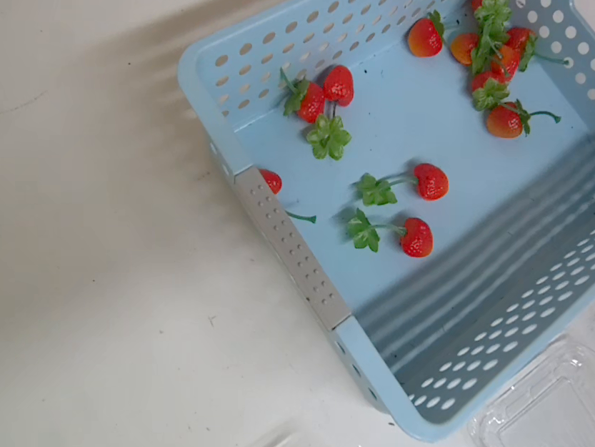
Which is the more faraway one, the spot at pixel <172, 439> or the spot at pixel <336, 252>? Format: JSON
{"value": "spot at pixel <336, 252>"}
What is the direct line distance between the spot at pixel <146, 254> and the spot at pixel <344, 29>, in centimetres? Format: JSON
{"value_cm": 18.3}
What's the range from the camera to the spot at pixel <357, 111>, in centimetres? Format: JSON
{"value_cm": 34.0}
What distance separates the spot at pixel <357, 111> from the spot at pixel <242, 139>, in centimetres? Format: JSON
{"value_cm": 8.4}
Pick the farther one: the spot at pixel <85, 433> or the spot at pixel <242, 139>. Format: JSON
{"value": "spot at pixel <242, 139>"}
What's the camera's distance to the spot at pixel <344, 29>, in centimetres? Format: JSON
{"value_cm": 31.4}
